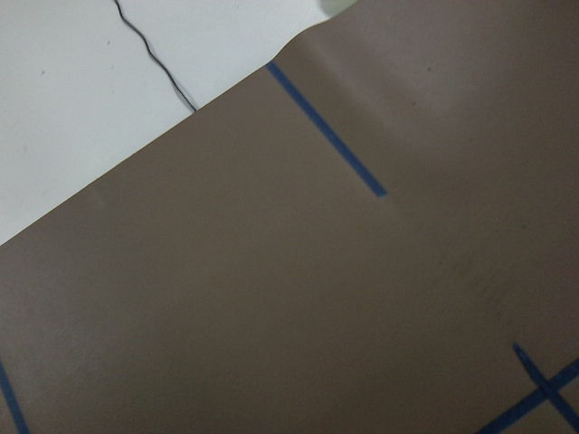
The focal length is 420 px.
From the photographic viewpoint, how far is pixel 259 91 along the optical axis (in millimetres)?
437

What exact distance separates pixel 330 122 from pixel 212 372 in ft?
0.848

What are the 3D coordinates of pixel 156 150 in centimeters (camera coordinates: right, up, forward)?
(-14.0, 7.2, 44.1)

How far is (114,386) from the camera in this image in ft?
1.256

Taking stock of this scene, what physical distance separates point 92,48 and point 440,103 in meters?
0.436

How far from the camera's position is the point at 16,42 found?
1.858 feet

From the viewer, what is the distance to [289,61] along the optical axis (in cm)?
44.0

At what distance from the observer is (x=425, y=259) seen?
14.36 inches

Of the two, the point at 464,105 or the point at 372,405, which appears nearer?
the point at 372,405

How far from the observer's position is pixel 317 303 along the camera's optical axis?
37.1 cm

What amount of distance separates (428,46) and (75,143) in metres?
0.407

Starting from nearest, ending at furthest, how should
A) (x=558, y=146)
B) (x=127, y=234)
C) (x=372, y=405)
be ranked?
(x=372, y=405)
(x=558, y=146)
(x=127, y=234)

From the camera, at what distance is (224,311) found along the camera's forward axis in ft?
1.256

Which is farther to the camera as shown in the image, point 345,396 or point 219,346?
point 219,346

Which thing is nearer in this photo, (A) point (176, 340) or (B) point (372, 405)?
(B) point (372, 405)

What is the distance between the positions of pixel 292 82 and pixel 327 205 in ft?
0.452

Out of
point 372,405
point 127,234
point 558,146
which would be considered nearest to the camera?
point 372,405

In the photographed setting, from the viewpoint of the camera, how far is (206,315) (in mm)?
385

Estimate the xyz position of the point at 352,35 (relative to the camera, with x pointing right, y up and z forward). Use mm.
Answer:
(65, 190, 436)

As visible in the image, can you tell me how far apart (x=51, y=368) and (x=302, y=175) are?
0.985 ft

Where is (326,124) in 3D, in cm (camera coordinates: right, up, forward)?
(3.6, 9.4, 41.4)

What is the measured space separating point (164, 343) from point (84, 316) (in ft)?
0.285

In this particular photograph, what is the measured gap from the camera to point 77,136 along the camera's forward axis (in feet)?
1.640
